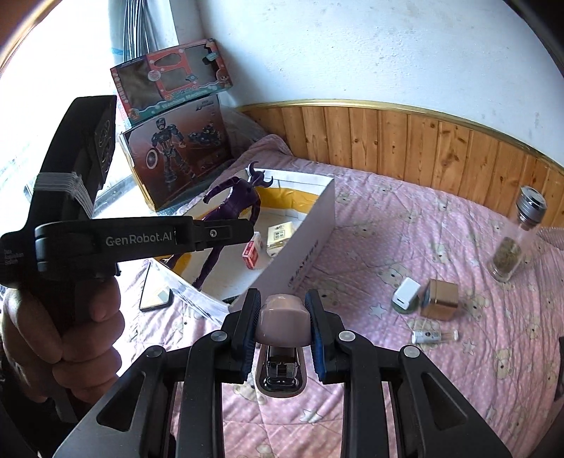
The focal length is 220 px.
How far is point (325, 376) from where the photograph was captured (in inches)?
2.57

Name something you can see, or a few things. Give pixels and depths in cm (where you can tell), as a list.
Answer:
- gold tin (441, 299): 24.1 cm
- white charger (405, 292): 28.4 cm
- glass tea bottle (515, 240)
- pale pink stapler (282, 317): 8.8 cm
- small tube (434, 335): 23.6 cm

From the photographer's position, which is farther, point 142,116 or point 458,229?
point 142,116

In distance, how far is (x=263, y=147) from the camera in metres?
0.786

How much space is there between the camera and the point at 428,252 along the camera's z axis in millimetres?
361

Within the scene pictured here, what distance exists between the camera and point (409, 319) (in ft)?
0.904

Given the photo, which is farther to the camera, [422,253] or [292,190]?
[292,190]

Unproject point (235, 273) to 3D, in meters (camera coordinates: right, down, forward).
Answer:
(-0.089, 0.067, 0.413)

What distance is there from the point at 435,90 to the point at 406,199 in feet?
1.035

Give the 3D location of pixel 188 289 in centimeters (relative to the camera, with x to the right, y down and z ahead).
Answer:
(-12.2, 6.6, 26.2)

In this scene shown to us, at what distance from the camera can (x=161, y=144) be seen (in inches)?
25.10

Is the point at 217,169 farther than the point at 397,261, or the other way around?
the point at 217,169

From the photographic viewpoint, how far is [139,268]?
477 millimetres

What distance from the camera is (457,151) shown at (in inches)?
15.66

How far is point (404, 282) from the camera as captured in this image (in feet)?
0.976

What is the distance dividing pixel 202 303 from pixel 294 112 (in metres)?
0.687

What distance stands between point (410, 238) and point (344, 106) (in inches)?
17.12

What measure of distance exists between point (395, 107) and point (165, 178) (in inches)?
31.14
